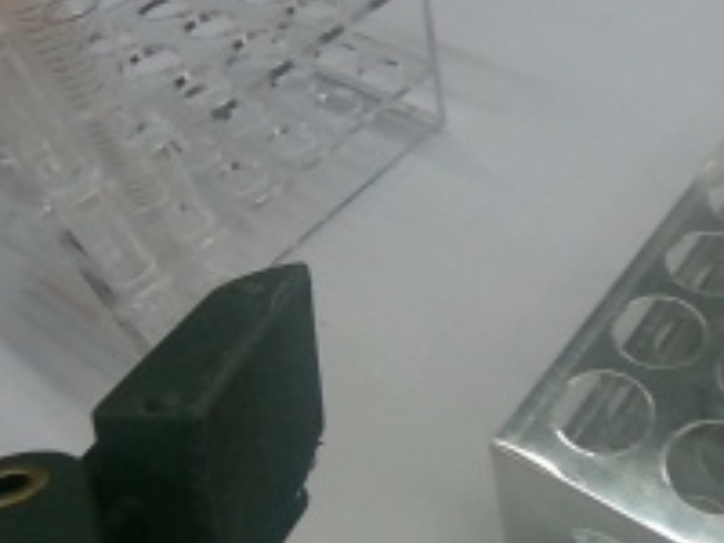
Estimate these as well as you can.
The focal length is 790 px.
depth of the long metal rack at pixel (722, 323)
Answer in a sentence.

The long metal rack at pixel (722, 323) is at a depth of 15 cm.

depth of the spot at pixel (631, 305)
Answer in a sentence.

The spot at pixel (631, 305) is at a depth of 16 cm.

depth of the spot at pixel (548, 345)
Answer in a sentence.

The spot at pixel (548, 345) is at a depth of 25 cm.

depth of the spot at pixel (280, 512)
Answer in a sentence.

The spot at pixel (280, 512) is at a depth of 9 cm.

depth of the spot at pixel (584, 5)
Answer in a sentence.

The spot at pixel (584, 5) is at a depth of 38 cm.

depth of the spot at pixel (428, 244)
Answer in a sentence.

The spot at pixel (428, 244) is at a depth of 29 cm.

